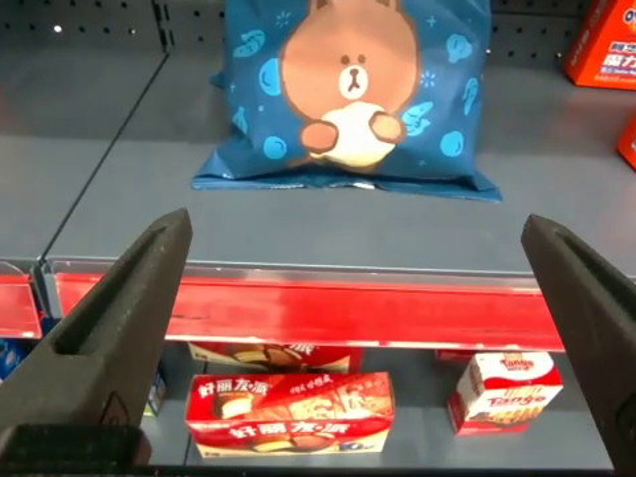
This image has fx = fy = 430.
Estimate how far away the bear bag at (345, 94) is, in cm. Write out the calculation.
Physical span ≈ 16.9 cm
Edge pixels: (223, 89), (481, 100)
Span in pixels = √((481 − 223)² + (100 − 89)²) = 258 px
Depth = focal length × physical span ÷ span in pixels = 430 × 16.9 ÷ 258 = 28.2 cm
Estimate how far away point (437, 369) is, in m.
0.641
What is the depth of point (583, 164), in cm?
33.6
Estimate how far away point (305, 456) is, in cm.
55.4
